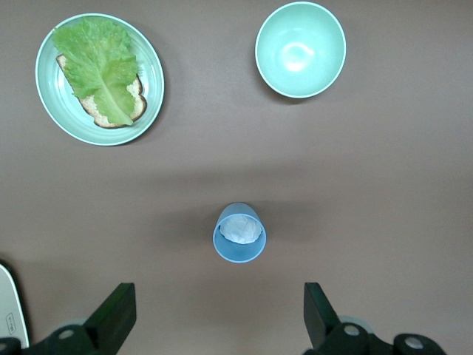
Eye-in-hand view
TCP aim correction toward the mint-green bowl seen at <301, 44>	Right by 11.1 centimetres and up by 25.7 centimetres
the mint-green bowl seen at <301, 44> camera range	46.4 centimetres
approach-axis distance from the gripper tips to the bright blue cup seen at <232, 251>	29.2 centimetres
